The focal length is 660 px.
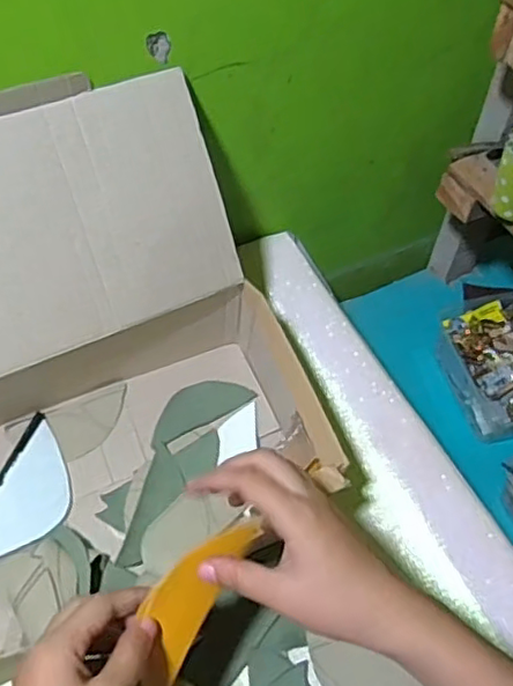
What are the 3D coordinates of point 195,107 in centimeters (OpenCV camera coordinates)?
(-5.1, -19.9, 54.1)

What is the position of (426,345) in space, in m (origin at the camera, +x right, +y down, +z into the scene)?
(0.212, 0.002, 0.828)

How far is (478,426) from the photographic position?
751 mm

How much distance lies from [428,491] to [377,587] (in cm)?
24.0

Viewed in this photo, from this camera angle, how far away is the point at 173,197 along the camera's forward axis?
0.547 meters

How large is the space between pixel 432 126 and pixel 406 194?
10.2cm

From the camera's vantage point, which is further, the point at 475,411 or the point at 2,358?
the point at 475,411

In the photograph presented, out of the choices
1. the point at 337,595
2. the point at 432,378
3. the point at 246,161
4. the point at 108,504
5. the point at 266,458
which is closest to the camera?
the point at 337,595

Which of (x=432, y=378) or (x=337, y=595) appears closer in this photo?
(x=337, y=595)

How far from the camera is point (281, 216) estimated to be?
0.736 metres

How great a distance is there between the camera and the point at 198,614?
0.416 metres

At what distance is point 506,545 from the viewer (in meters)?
0.565

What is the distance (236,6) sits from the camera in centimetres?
50.0

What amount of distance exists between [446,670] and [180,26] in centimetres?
46.3

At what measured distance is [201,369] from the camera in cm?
65.5

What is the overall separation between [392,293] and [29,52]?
0.554 meters

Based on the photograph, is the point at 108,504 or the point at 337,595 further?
the point at 108,504

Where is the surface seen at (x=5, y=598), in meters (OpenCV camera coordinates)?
(-0.198, 0.199, 0.543)

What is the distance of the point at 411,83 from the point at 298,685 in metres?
0.562

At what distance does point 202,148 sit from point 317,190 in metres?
0.228

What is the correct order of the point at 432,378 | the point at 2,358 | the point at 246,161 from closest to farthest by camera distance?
the point at 2,358 < the point at 246,161 < the point at 432,378

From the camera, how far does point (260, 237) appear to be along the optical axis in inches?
28.98

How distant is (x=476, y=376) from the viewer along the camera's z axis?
0.751m
